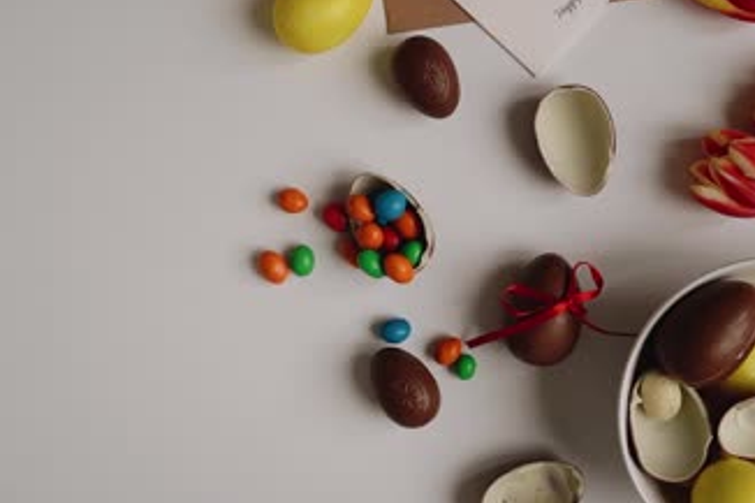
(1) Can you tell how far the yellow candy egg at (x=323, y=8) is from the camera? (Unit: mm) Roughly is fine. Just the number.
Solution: 788
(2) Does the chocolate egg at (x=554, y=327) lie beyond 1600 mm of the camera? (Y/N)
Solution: N
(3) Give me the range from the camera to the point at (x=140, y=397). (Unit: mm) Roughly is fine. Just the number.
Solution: 812
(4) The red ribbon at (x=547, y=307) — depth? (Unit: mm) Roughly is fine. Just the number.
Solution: 790
